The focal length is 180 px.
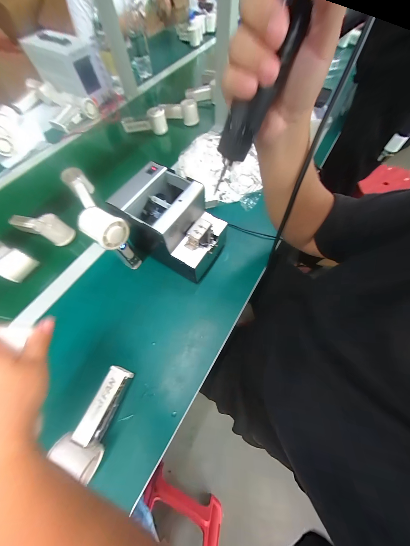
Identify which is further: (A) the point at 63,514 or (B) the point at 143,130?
(B) the point at 143,130

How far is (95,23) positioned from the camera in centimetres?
60.2

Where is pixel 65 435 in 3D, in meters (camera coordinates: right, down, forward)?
(-0.205, 0.240, 0.265)

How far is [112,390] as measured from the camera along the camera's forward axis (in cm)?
29.5

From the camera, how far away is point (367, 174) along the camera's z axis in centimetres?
68.5

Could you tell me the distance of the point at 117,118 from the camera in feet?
2.29

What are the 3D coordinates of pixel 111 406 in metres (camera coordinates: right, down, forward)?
(-0.150, 0.215, 0.290)

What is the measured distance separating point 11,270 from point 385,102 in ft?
3.23

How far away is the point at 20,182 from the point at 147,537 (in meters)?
0.83

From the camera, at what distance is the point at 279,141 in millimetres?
201

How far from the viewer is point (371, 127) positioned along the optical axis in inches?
20.88

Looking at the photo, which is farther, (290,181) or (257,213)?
(257,213)

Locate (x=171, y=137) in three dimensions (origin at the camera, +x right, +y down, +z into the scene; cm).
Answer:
(-13.3, -53.0, 70.6)

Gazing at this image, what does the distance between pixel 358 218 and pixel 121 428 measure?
51.6 cm

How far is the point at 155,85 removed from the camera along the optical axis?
0.87m

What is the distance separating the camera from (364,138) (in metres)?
0.56

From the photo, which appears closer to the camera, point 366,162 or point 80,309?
point 80,309

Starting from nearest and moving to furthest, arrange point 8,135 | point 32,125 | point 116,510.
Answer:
point 116,510
point 8,135
point 32,125

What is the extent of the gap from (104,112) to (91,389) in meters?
0.93

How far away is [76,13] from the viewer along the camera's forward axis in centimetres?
81.2

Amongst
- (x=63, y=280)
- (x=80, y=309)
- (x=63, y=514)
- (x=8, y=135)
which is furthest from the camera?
(x=8, y=135)

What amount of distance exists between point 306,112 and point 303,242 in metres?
0.20

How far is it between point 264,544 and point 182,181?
1.32 meters
